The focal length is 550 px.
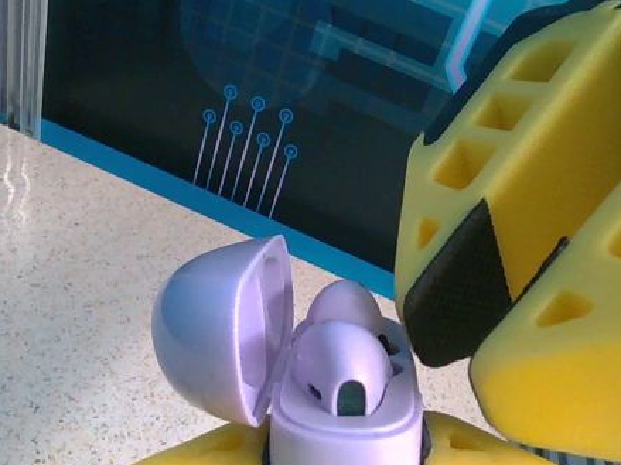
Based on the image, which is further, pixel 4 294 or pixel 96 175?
pixel 96 175

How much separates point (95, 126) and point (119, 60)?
103mm

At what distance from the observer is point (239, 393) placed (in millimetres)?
68

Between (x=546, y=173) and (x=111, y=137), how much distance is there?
2.403ft

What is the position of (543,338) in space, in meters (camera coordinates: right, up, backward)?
(0.027, -0.012, -0.063)

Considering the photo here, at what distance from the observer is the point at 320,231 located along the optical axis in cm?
70.0

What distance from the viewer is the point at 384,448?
0.207ft

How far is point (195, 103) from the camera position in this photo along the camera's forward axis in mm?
683

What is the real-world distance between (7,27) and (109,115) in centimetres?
14.8

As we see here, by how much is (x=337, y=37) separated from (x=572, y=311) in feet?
1.888

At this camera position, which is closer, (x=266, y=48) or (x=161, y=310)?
(x=161, y=310)

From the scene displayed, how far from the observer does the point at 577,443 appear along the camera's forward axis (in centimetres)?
6.7

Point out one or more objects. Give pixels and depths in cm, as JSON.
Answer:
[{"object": "blue rail", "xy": [139, 168], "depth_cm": 72.9}]

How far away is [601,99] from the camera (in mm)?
88

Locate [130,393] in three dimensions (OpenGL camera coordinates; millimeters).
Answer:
(-137, -123, -423)

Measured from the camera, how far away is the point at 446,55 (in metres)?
0.569

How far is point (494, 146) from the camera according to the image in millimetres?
90

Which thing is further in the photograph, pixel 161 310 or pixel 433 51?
pixel 433 51
